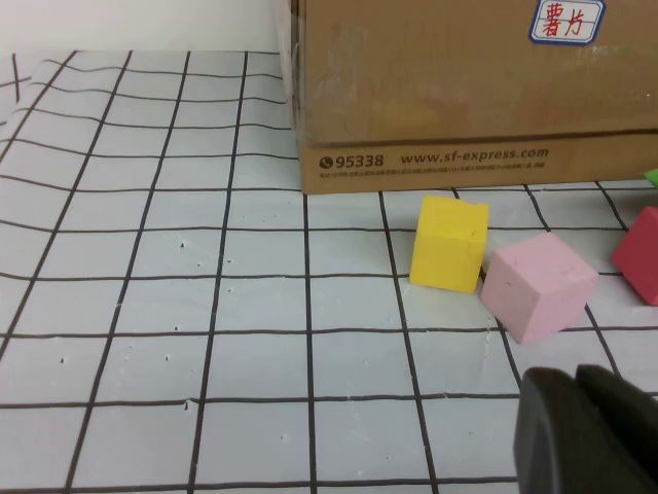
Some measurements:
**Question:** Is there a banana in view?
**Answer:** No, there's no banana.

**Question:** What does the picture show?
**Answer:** A cardboard box and a few colored blocks sit on a white surface with a black grid, with part of a dark gripper at the lower right.

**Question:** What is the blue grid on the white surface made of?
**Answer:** The grid lines are black, not blue; I can't tell what they're made of.

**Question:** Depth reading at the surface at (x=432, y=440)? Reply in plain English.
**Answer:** The camera's distance to the surface at (x=432, y=440) comes out to 10.6 in.

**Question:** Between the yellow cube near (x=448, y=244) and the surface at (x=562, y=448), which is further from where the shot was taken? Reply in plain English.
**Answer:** In this photo, of the surface at (x=562, y=448) and the yellow cube near (x=448, y=244), the more distant one is the yellow cube near (x=448, y=244).

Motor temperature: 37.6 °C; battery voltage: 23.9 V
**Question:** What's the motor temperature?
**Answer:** 37.6 °C

